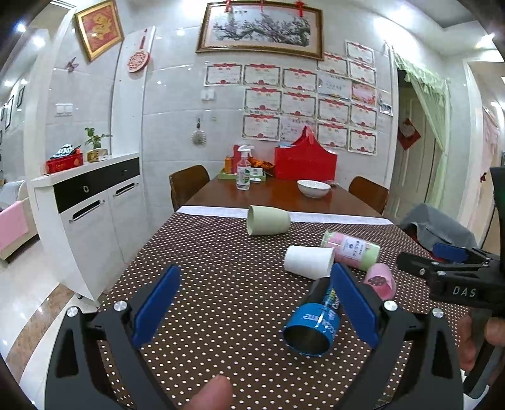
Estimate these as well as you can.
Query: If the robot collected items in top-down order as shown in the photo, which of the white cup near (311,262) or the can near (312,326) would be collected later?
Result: the can
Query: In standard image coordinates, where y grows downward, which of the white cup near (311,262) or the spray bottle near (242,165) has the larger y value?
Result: the white cup
